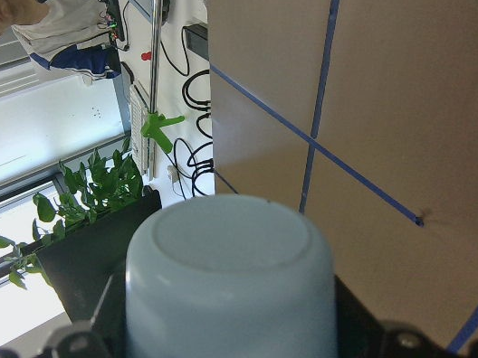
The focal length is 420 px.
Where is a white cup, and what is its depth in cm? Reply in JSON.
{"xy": [230, 272], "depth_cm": 10.4}
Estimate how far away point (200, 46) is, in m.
0.796
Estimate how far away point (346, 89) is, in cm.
44.9
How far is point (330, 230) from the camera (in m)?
0.577
